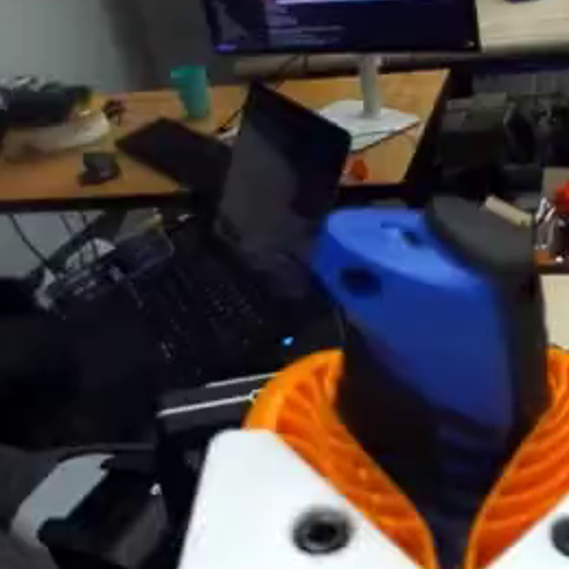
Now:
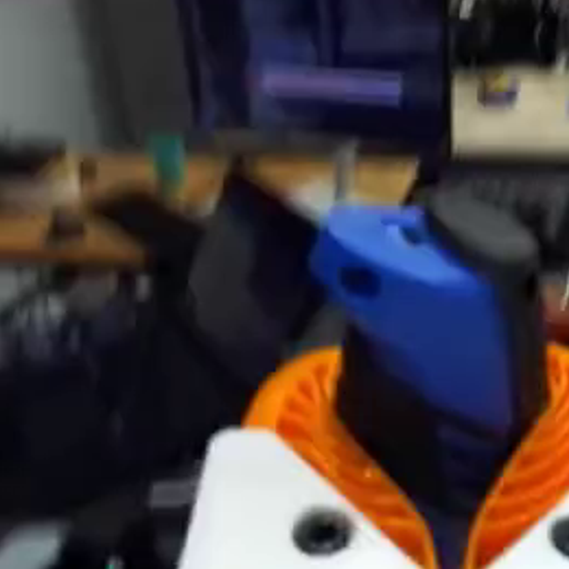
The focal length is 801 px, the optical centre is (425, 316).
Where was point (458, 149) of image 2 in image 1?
[487, 47]
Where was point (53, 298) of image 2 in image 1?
[98, 235]
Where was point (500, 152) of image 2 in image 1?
[531, 45]
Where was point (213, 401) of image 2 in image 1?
[254, 320]
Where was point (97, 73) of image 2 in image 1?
[115, 13]
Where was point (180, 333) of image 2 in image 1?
[218, 259]
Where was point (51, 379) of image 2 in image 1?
[98, 317]
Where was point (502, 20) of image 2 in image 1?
out of view
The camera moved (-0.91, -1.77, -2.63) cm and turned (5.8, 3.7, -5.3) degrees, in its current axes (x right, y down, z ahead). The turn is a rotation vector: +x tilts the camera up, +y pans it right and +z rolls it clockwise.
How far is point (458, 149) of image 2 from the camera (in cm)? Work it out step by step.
In image 1: (487, 47)
Lens distortion: small
With the camera's turn undone = (487, 47) rotated by (-5.8, -3.7, 5.3) degrees = (454, 140)
Shift in y = 140 - 149 = -9 px, too small to triangulate
Estimated depth: about 222.3 cm
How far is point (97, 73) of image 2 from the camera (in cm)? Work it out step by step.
In image 1: (115, 13)
Lens distortion: small
With the camera's turn undone = (115, 13) rotated by (-5.8, -3.7, 5.3) degrees = (92, 67)
Shift in y = 67 - 73 = -6 px, too small to triangulate
Estimated depth: about 337.9 cm
